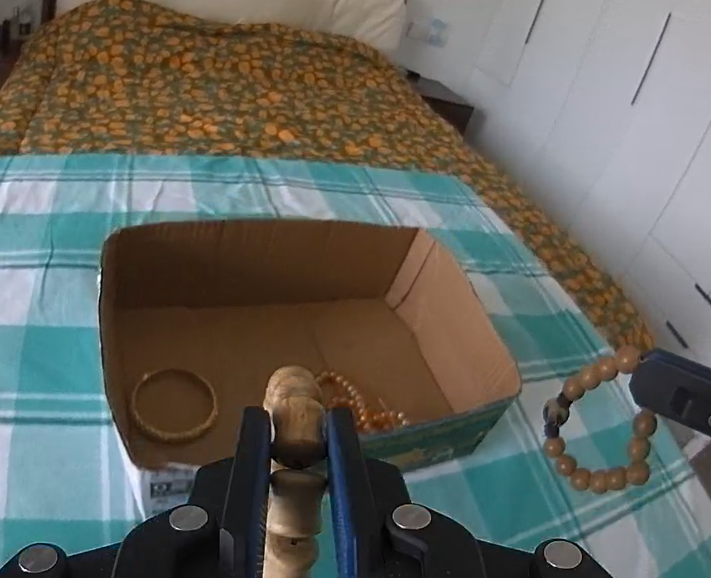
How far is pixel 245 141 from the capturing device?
1.37 m

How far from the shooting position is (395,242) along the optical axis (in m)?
0.47

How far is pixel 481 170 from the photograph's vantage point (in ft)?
5.68

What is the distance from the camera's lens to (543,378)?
0.51 metres

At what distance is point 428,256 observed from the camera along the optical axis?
0.47 m

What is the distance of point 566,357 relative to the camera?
55.0 centimetres

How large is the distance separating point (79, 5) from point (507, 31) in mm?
2244

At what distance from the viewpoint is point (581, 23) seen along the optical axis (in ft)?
6.67

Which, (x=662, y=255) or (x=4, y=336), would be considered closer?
(x=4, y=336)

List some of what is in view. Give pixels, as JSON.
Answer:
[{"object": "chunky wooden bracelet", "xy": [293, 488]}]

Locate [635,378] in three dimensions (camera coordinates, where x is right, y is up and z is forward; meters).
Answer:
(0.110, -0.033, 0.168)

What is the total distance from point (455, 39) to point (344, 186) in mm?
2417

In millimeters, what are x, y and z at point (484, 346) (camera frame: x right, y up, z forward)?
(110, -47, 406)

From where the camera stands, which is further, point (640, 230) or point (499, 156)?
point (499, 156)

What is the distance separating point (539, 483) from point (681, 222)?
1836 mm

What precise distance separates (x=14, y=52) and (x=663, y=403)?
96.35 inches

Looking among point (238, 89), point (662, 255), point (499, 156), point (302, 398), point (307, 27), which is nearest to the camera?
point (302, 398)

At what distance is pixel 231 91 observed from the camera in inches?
64.47
